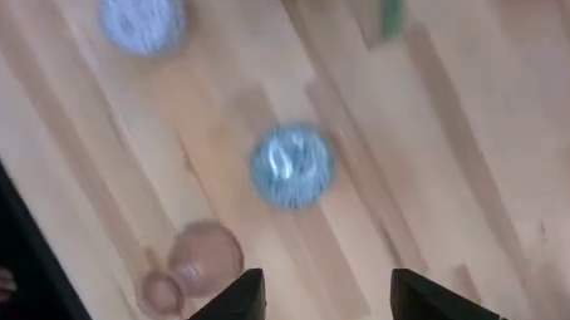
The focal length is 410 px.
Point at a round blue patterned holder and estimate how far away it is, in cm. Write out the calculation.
Location: (293, 161)
Edge pixels: (262, 196), (322, 136)
Apparent size = sqrt((322 - 262)^2 + (196 - 136)^2) = 85 px
Real size ≈ 6.3 cm
Distance = focal length * real size / apparent size = 410 * 6.3 / 85 = 30.4 cm
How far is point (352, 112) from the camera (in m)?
0.319
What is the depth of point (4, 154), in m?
0.396
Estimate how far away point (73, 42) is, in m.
0.354
